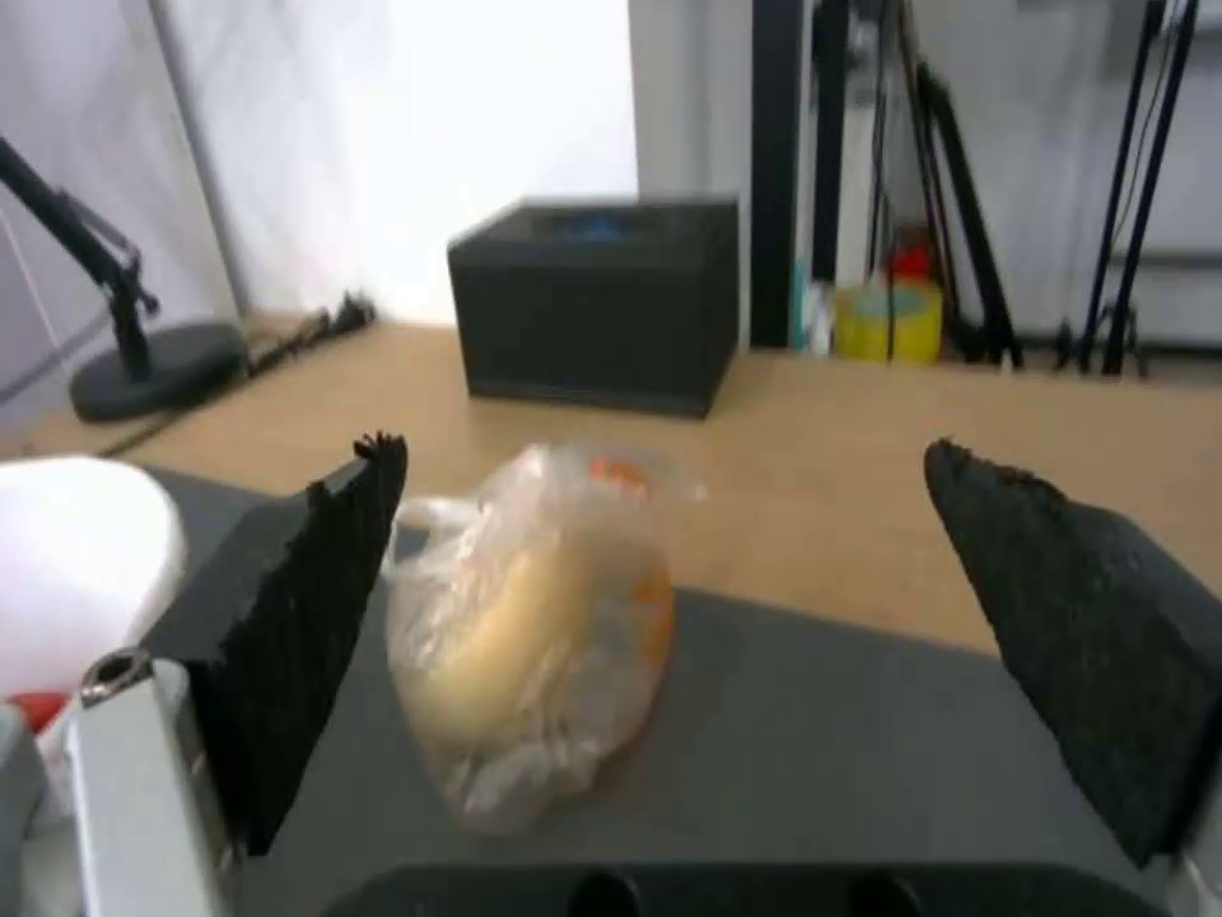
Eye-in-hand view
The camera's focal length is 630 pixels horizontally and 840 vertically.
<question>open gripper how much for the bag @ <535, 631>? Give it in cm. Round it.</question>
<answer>11 cm</answer>
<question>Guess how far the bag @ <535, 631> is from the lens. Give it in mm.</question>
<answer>221 mm</answer>
